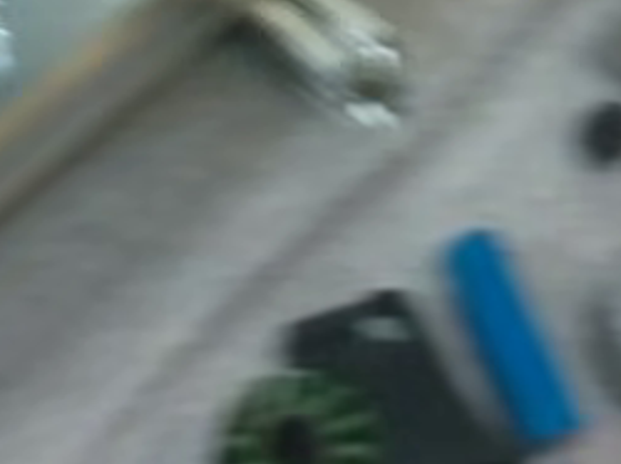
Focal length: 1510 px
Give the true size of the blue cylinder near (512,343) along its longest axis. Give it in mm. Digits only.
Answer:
63
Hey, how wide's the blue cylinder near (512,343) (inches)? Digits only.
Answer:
0.7
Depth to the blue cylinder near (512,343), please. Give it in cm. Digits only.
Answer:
40.2
